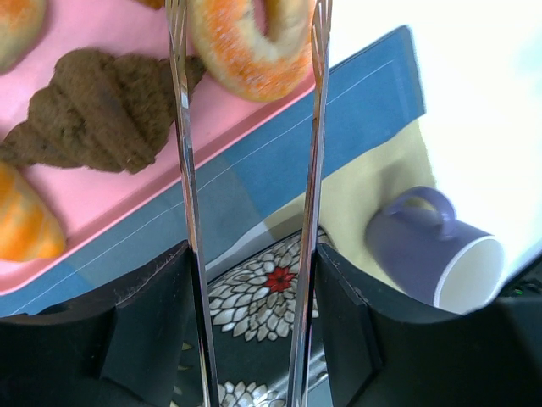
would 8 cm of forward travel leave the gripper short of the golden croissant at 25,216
No
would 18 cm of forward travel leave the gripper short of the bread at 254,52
No
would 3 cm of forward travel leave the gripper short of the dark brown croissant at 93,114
Yes
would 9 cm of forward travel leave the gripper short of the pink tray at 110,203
No
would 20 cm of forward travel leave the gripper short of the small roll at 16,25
No
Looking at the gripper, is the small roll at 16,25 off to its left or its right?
Left
